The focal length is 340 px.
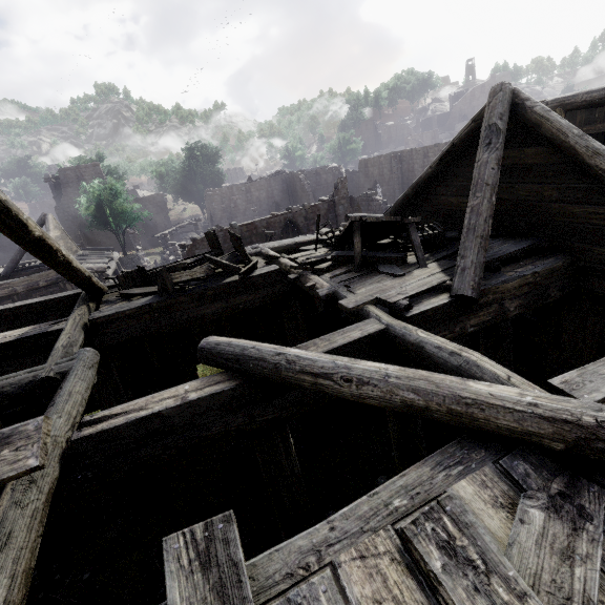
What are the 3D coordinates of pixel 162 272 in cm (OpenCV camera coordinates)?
(-308, -67, 743)

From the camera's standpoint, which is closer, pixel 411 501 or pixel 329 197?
pixel 411 501

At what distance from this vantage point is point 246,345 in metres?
4.43

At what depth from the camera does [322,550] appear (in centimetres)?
236

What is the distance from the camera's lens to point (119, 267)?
28925mm

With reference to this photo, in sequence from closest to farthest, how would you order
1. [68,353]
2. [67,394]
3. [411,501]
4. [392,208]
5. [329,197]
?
[411,501] < [67,394] < [68,353] < [392,208] < [329,197]

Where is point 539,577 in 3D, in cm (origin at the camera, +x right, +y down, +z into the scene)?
(144, 166, 203)

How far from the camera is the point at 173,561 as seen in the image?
218cm

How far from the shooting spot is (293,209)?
23.3 metres

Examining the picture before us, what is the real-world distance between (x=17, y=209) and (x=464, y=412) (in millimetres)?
6432

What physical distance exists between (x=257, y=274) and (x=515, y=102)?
21.2 ft

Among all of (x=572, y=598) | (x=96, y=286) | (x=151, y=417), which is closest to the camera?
(x=572, y=598)

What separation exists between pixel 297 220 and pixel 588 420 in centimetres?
2249

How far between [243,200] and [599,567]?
140 ft

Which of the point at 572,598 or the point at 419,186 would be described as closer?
the point at 572,598

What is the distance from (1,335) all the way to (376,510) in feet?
26.5

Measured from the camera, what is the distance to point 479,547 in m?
2.13

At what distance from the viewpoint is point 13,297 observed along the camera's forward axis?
19469 mm

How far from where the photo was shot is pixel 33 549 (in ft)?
9.05

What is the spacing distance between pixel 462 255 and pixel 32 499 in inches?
247

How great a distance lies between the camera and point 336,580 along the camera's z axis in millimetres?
2147

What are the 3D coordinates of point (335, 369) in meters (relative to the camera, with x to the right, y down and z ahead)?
(0.36, 0.72, 3.64)
